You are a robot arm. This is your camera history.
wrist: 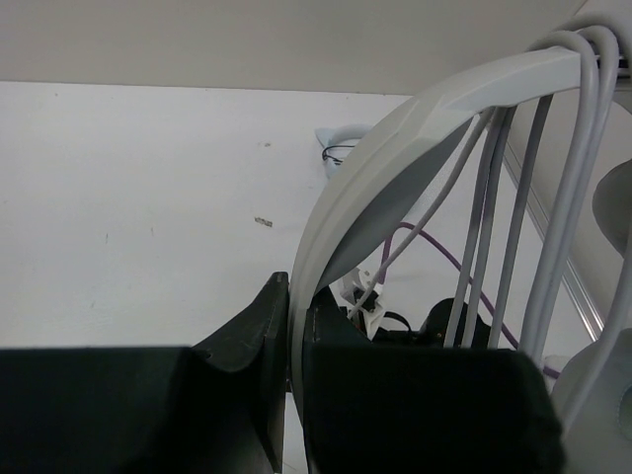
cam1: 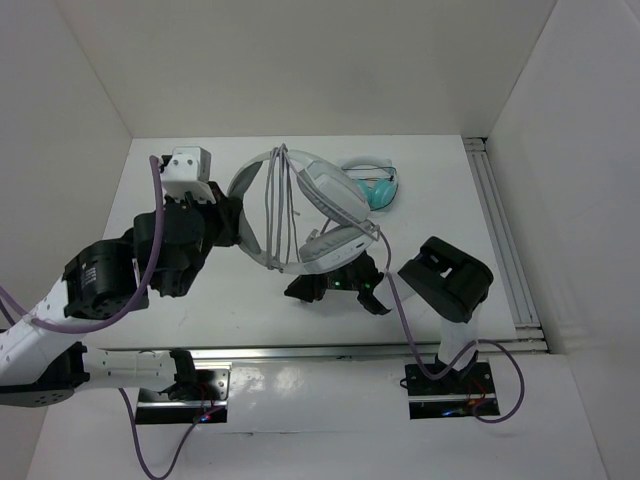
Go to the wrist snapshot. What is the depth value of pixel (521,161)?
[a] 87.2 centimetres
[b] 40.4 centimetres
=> a
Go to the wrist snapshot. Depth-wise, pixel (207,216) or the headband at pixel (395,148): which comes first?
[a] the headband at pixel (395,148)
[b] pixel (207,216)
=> a
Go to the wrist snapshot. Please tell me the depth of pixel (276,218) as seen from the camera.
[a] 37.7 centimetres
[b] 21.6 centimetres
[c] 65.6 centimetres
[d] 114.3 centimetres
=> c
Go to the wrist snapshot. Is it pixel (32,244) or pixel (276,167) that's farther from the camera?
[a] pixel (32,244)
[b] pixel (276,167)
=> b
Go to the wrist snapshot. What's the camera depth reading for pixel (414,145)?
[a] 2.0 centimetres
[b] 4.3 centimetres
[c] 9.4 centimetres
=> c
